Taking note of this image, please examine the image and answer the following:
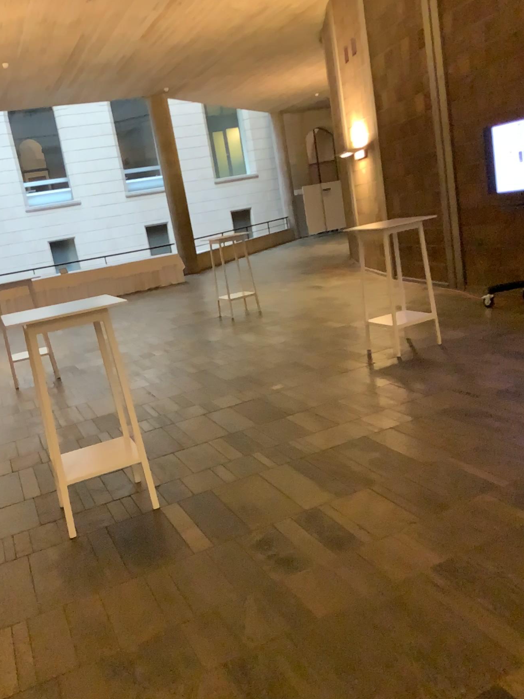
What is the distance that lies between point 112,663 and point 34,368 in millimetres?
1538

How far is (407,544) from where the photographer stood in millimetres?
2744

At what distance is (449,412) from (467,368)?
0.92 m

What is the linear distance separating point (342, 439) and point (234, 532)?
1173 millimetres

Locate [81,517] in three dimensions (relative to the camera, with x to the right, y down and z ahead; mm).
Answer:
(-1009, 942, 3539)

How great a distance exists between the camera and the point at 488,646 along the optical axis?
2096 millimetres

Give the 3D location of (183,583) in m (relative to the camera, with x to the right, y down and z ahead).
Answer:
(-0.34, 1.01, 2.73)

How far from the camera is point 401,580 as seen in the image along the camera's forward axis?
251 cm

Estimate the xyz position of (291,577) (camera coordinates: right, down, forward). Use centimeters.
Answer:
(12, 95, 265)

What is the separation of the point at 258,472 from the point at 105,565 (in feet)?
3.57

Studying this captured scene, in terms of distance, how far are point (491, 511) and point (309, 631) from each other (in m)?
1.08

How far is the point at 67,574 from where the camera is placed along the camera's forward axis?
2.96 meters

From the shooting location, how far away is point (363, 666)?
2.09 metres

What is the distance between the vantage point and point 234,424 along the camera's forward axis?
4612 mm

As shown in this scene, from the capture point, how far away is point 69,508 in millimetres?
3634

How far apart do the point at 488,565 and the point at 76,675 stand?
5.28 feet

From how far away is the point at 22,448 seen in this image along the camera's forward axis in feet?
15.5

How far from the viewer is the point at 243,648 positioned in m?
2.26
